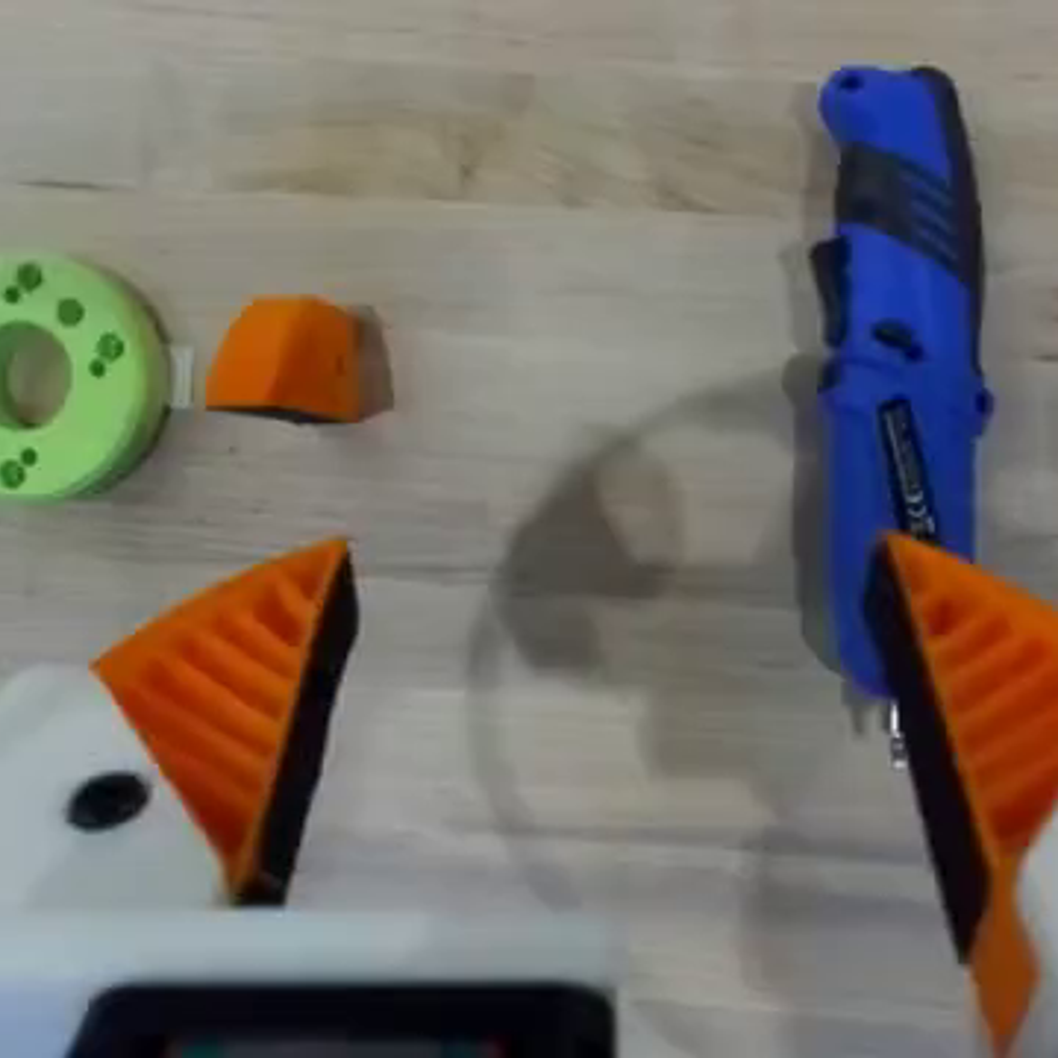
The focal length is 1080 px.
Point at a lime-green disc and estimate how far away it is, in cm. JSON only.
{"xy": [16, 292], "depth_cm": 37.9}
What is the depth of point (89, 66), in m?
0.392
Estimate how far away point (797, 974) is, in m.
0.386
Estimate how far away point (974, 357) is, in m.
0.344
